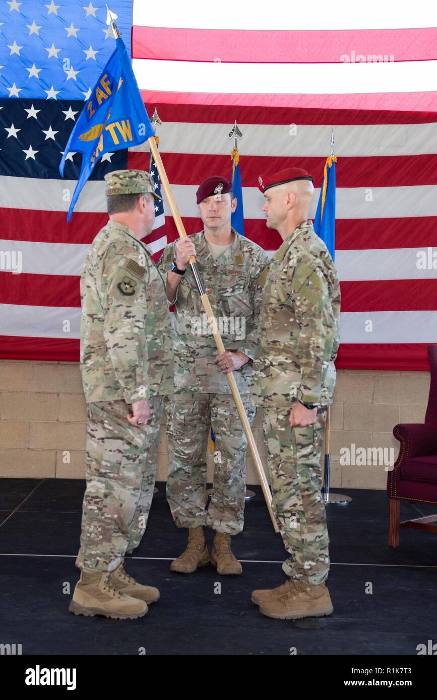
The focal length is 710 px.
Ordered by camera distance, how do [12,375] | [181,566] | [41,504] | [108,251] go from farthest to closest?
1. [12,375]
2. [41,504]
3. [181,566]
4. [108,251]

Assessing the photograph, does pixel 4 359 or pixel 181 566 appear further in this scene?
pixel 4 359

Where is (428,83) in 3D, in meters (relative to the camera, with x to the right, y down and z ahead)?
(1.42, -1.81, 4.85)

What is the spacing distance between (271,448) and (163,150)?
2.95 m

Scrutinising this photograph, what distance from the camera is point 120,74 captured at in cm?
325

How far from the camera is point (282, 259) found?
2541 millimetres

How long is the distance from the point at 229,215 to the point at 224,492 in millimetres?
1215

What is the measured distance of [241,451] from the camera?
3.13m

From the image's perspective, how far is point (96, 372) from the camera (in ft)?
8.14

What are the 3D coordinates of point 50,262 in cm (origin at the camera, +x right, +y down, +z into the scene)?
(-115, -60, 489)

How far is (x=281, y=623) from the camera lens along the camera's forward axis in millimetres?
2535

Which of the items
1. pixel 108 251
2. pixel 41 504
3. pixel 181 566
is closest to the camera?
pixel 108 251

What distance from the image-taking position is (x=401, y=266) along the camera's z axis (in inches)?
193

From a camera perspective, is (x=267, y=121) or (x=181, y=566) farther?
(x=267, y=121)

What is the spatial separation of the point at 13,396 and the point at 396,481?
2.83m

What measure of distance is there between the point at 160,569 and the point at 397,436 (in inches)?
58.5

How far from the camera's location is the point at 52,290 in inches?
193

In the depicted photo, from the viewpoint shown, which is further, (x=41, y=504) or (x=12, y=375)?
(x=12, y=375)

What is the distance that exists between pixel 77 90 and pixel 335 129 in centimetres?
177

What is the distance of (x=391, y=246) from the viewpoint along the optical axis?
16.1 ft

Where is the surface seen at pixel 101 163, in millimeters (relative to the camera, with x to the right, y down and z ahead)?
(-797, -1267, 4848)

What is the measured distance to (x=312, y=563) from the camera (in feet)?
8.33
